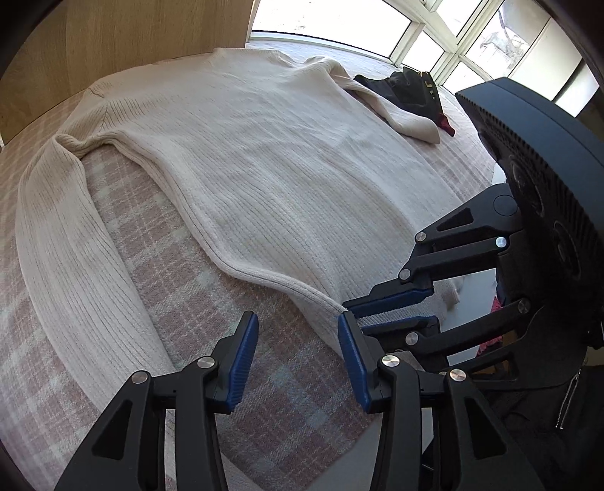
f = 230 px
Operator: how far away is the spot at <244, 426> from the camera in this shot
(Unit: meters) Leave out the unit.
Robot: 0.102
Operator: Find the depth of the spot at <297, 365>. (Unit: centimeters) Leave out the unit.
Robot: 12.8
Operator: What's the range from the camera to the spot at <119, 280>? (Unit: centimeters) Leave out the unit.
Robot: 10.7
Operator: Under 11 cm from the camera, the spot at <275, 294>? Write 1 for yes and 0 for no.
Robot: 0
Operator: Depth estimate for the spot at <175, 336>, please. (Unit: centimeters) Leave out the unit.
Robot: 11.4
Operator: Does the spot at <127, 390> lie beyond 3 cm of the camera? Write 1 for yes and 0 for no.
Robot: 1
